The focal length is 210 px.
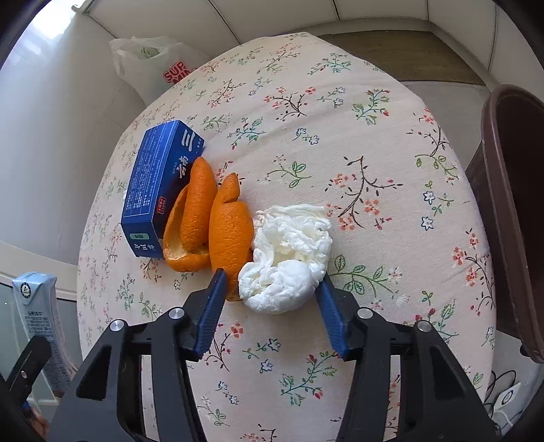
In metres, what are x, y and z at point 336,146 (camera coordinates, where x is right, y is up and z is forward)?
(0.049, 0.058, 0.148)

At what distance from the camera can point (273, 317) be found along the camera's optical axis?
0.13 metres

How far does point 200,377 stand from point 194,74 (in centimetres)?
44.0

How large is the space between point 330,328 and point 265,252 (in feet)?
0.18

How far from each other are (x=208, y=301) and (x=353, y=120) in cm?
16.5

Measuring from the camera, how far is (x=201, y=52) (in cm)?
59.3

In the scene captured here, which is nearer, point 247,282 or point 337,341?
point 337,341

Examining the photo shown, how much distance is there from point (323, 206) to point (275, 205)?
4.0 cm

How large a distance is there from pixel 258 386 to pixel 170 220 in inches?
5.73

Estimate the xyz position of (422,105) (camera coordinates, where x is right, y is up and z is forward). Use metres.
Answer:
(0.135, 0.105, 0.130)

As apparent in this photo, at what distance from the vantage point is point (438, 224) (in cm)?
10.4

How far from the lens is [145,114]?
0.34 meters

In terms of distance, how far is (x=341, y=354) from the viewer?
6.3cm

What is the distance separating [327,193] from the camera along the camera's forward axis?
14.1 cm

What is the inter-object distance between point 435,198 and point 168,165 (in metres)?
0.21

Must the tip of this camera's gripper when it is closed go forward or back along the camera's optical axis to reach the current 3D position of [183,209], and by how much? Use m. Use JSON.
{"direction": "forward", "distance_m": 0.035}

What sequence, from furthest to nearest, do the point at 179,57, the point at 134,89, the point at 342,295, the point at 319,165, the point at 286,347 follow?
1. the point at 134,89
2. the point at 179,57
3. the point at 319,165
4. the point at 286,347
5. the point at 342,295

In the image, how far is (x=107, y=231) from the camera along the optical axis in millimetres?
262

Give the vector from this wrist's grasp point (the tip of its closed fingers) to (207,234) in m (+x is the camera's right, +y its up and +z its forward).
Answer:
(-0.051, 0.027, 0.027)

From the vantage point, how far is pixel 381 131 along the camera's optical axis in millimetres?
137

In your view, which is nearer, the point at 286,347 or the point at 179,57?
the point at 286,347

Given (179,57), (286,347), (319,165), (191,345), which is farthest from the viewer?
(179,57)

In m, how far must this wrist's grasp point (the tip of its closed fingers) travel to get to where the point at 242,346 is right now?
0.06

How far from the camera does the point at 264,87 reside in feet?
0.67

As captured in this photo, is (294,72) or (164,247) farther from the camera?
(294,72)

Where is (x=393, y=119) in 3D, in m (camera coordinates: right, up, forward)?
(0.099, 0.084, 0.135)

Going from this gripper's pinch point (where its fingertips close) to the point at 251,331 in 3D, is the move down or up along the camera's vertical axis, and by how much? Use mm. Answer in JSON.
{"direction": "down", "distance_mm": 40}
